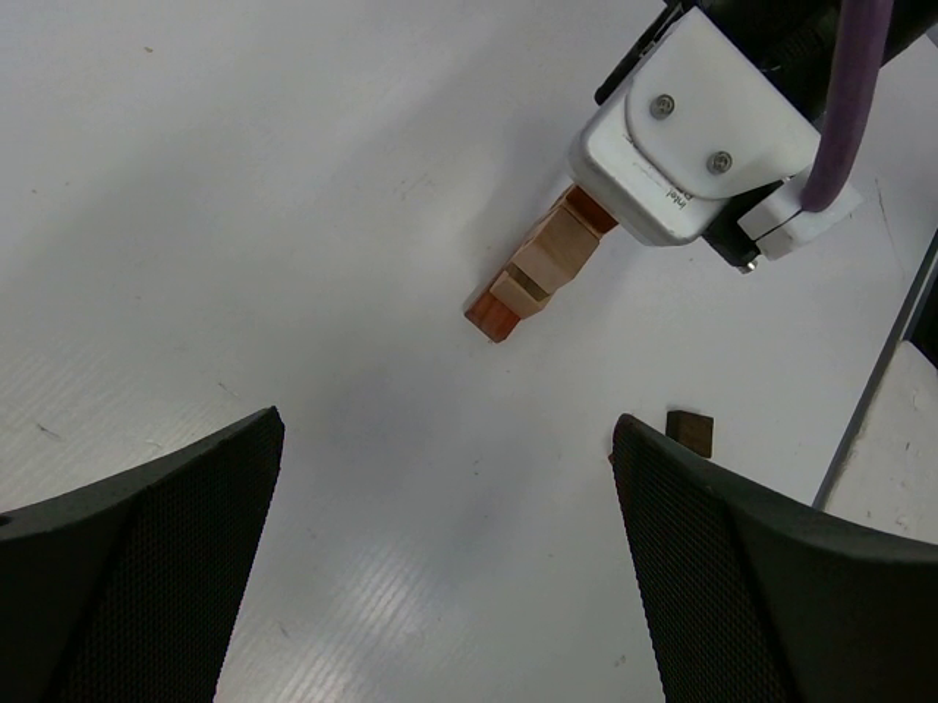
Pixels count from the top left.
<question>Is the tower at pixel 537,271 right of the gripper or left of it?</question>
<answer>right</answer>
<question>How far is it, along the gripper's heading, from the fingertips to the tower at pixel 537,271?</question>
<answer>154 millimeters</answer>
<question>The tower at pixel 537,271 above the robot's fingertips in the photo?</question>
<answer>yes</answer>
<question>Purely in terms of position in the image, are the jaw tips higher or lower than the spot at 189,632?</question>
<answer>higher</answer>
